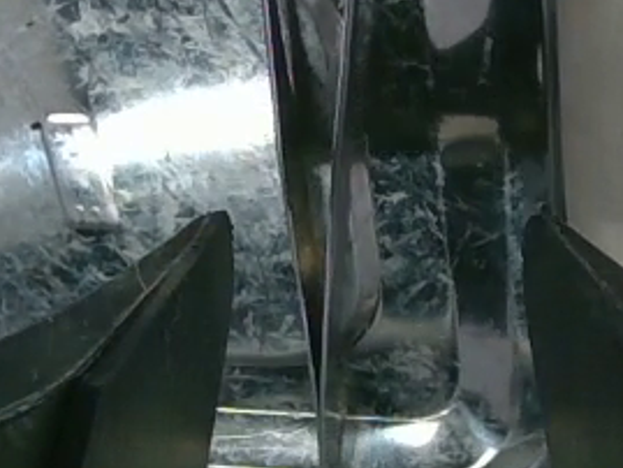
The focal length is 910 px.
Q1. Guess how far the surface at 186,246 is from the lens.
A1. Approximately 128 millimeters

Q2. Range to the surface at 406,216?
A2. Approximately 165 millimeters

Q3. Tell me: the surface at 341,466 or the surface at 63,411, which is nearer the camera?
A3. The surface at 63,411

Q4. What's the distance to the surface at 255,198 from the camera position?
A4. Approximately 173 millimeters

